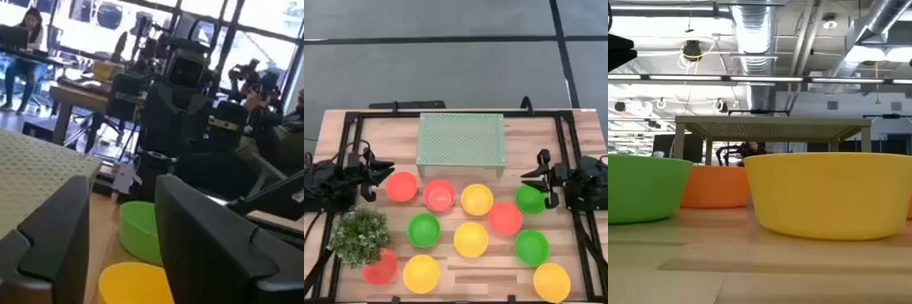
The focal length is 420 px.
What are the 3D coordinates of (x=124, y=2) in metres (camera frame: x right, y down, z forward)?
(-0.274, -1.482, 4.099)

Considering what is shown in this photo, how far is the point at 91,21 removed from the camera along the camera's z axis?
413.7cm

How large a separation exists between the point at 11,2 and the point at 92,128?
6.409ft

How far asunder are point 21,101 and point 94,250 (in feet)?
13.067

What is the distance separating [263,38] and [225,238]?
421.0cm

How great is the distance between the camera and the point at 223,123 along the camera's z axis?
622 millimetres

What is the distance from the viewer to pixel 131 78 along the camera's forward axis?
1.989 ft

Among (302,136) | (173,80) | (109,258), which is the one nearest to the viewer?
(109,258)

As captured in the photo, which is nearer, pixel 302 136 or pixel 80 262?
pixel 80 262

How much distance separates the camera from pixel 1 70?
423.0cm

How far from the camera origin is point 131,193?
76.1 centimetres

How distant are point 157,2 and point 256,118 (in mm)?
2442

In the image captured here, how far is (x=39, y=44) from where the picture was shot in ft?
13.462

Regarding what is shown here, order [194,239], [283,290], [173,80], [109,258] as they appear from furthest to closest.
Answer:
[173,80]
[109,258]
[194,239]
[283,290]

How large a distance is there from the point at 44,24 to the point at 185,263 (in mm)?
4400

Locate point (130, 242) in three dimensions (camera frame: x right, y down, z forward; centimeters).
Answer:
(-3.2, 12.3, 58.4)

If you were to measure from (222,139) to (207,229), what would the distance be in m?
0.562

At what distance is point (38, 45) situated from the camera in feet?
13.363

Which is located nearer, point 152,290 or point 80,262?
point 80,262

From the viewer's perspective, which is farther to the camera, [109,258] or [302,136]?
[302,136]

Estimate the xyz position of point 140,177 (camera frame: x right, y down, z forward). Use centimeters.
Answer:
(-2.4, 4.6, 77.1)

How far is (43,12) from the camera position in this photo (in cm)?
413.7

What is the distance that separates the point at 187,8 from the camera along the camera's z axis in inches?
157.41
